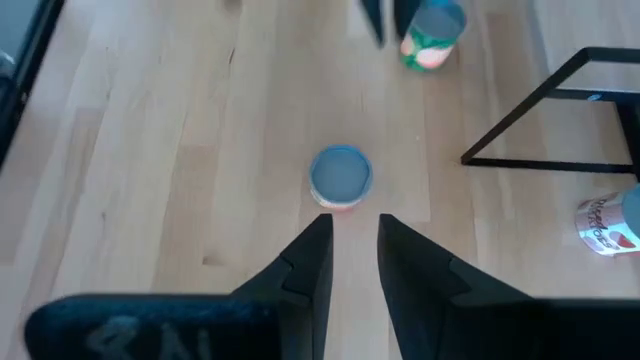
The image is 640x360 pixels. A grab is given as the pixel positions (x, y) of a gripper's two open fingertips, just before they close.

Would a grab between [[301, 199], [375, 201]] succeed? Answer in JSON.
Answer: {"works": true}

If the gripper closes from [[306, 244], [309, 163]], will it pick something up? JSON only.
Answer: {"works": false, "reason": "slips"}

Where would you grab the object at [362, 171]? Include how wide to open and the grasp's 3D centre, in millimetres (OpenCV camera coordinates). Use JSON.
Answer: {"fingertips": [[300, 170], [377, 192]], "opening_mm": 86, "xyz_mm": [24, 4, 347]}

